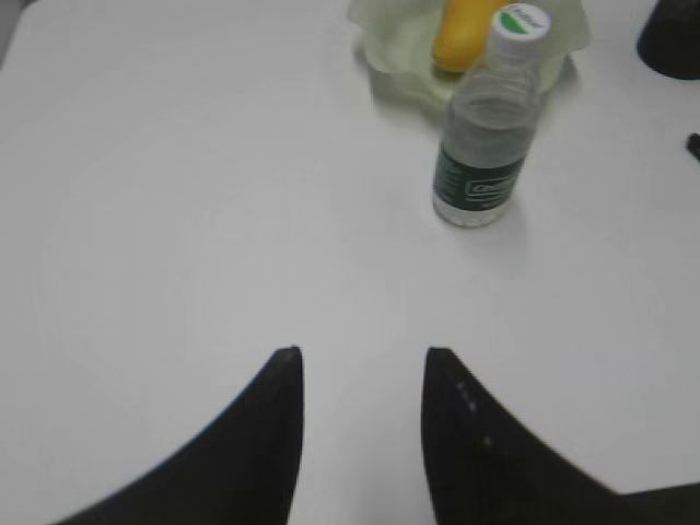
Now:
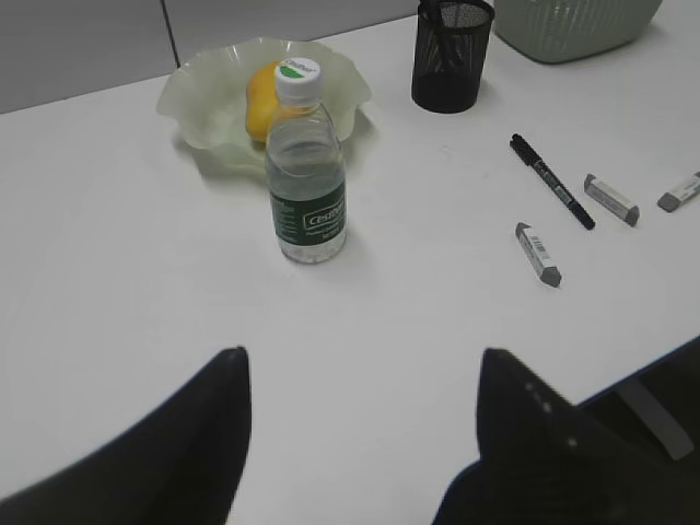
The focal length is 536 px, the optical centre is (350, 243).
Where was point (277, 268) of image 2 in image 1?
[424, 221]
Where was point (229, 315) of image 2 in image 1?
[364, 259]
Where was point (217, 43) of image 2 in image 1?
out of view
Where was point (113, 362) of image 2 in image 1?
[249, 273]
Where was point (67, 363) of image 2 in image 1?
[210, 261]
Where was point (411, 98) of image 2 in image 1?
[636, 49]
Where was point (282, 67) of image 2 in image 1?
[504, 14]
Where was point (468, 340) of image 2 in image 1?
[614, 369]
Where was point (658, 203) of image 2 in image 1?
out of view
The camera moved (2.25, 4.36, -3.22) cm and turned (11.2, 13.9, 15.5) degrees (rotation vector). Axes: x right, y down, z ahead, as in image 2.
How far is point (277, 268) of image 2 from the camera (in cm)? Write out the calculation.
Same point in image 1: (424, 221)
Lens distortion: small
With the camera's turn undone = (424, 221) rotated by (-11.2, -13.9, -15.5) degrees = (300, 324)
Disparity in y = 324 - 268 = 56 px
Pixels from centre = 324 - 243 = 81 px
Depth = (focal length * move down - pixels from centre * move ahead) / disparity = (536 * 4.36 - 81 * (-3.22)) / 56 = (2336.96 - (-260.82)) / 56 = 2597.78 / 56 = 46.4 cm
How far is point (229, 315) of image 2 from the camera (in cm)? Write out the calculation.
Same point in image 1: (364, 259)
Lens distortion: small
With the camera's turn undone = (364, 259) rotated by (-11.2, -13.9, -15.5) degrees = (251, 380)
Disparity in y = 380 - 315 = 65 px
Pixels from centre = 380 - 243 = 137 px
Depth = (focal length * move down - pixels from centre * move ahead) / disparity = (536 * 4.36 - 137 * (-3.22)) / 65 = (2336.96 - (-441.14)) / 65 = 2778.1 / 65 = 42.7 cm
